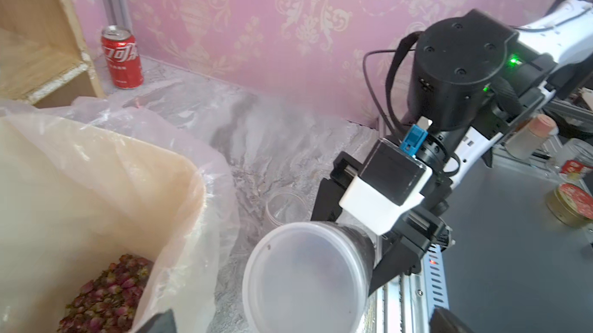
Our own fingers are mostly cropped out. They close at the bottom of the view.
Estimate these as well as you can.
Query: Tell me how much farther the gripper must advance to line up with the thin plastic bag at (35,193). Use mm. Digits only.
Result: 181
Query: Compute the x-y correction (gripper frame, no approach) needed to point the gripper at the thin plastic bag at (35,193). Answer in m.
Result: left 0.266 and down 0.068
